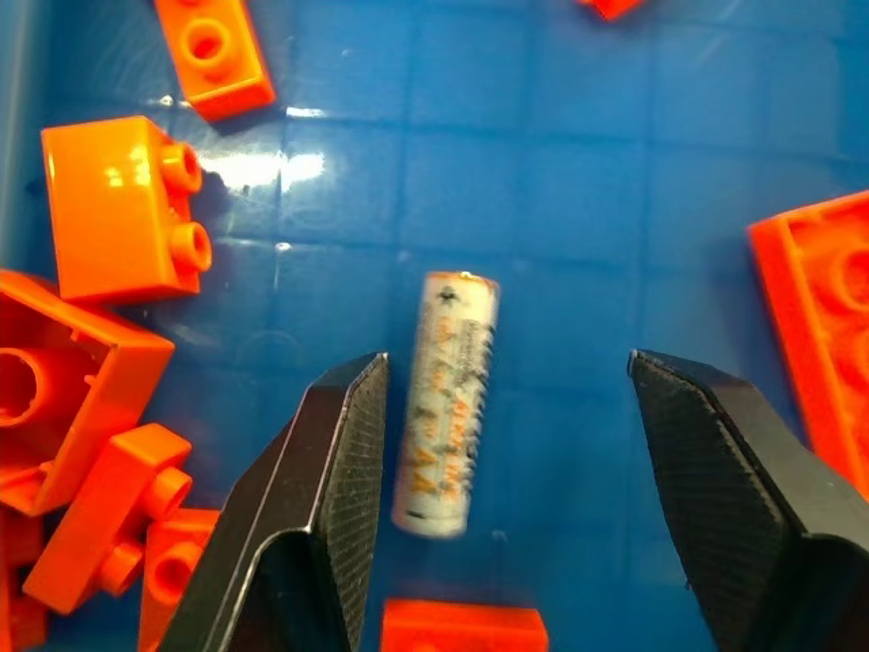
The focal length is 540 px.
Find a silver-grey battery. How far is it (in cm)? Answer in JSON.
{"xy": [448, 409], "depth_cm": 10.2}
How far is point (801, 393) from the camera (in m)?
0.112
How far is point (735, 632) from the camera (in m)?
0.069
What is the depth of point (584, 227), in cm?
11.7
